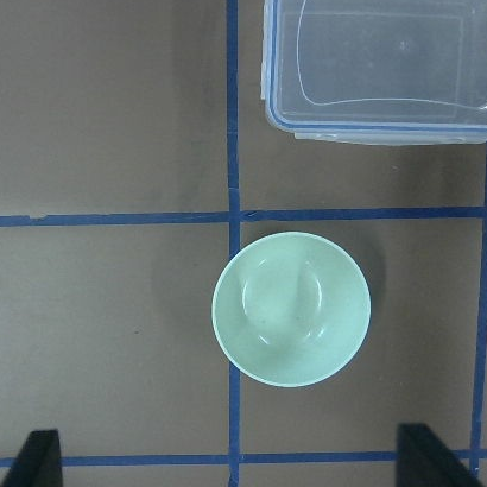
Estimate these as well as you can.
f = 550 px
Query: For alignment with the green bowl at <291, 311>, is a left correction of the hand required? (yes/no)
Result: no
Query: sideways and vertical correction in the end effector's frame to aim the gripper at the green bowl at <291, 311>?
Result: Move 8.8 centimeters to the right and 4.3 centimeters down.
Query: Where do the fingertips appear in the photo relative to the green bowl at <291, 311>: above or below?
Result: The fingertips appear below the green bowl at <291, 311> in the photo.
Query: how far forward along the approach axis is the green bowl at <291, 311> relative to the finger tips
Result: It's 35.7 centimeters.
